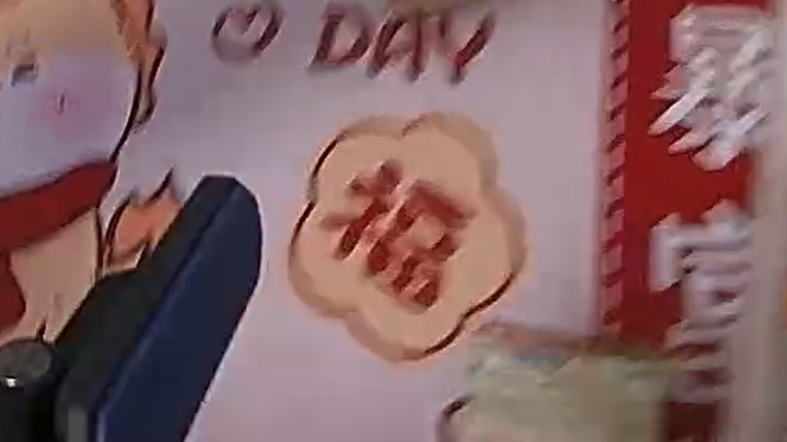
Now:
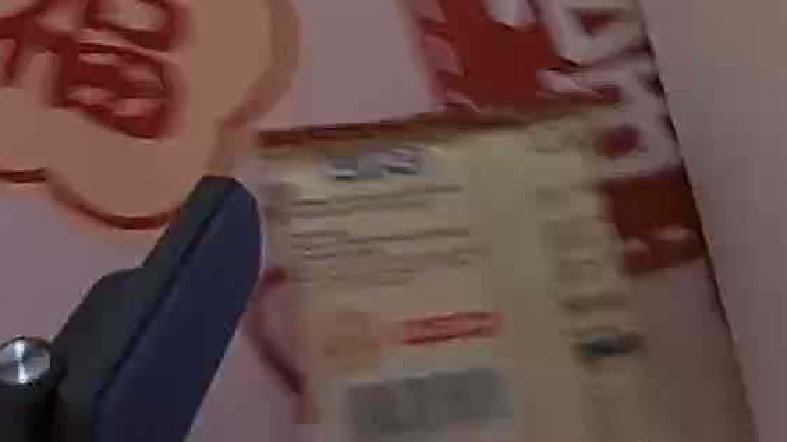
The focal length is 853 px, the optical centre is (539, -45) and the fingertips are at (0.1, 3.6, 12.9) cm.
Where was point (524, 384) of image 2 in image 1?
out of view
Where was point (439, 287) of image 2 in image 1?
[545, 435]
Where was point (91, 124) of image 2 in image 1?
[386, 292]
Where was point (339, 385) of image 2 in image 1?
out of view
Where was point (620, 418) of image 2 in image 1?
out of view
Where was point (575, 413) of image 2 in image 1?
out of view
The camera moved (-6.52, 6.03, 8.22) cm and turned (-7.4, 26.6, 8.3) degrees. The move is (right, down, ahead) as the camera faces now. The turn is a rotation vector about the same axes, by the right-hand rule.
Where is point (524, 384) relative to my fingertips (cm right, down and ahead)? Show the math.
In image 1: out of view, so can't triangulate
Depth by eye ≈ 12.5 cm
Right of the camera ≈ -0.2 cm
Down from the camera ≈ 6.9 cm
From the fingertips = (right, down, depth) - fingertips = (-0.2, 6.9, 12.5) - (0.1, 3.6, 12.9) = (-0.3, 3.3, -0.4) cm
Between the fingers? no
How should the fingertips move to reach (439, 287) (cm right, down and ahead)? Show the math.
In image 1: (545, 435)
Lens distortion: too large to triangulate
Depth by eye ≈ 13.1 cm
Right of the camera ≈ -1.6 cm
Down from the camera ≈ 5.4 cm
From the fingertips = (right, down, depth) - fingertips = (-1.6, 5.4, 13.1) - (0.1, 3.6, 12.9) = (-1.7, 1.8, 0.2) cm
Between the fingers? maybe
